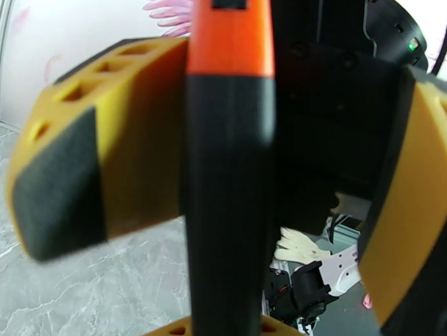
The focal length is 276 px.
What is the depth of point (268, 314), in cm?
50.3
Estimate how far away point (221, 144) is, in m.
0.043
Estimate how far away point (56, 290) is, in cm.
32.5
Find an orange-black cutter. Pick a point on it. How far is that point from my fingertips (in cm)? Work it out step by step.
Where the fingertips would meet: pixel (232, 324), depth ≈ 9.0 cm
Orange-black cutter: pixel (228, 181), depth ≈ 4.4 cm
Forward = object depth − fingertip depth = 4.4 − 9.0 = -4.6 cm
Right of the fingertips ≈ -0.2 cm
Down from the fingertips ≈ -5.0 cm
Straight-line distance = √(forward² + right² + down²) = √((-4.6)² + (-0.2)² + (-5.0)²) = 6.8 cm
